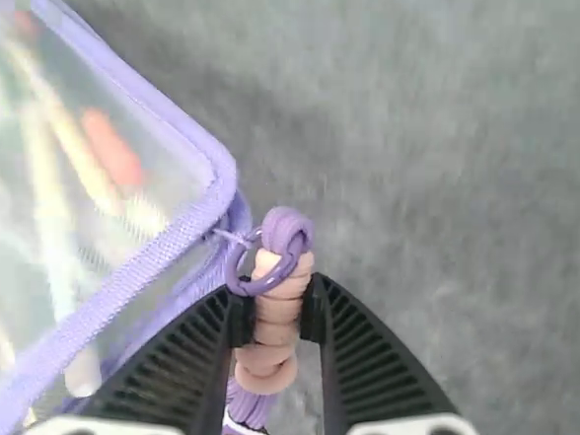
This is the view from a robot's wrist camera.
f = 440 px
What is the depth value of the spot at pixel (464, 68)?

~243 millimetres

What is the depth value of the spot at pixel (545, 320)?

~226 millimetres

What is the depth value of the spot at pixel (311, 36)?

~249 millimetres

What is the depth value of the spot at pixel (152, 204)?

~204 millimetres

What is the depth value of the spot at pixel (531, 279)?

~229 millimetres

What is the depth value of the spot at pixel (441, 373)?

~225 millimetres

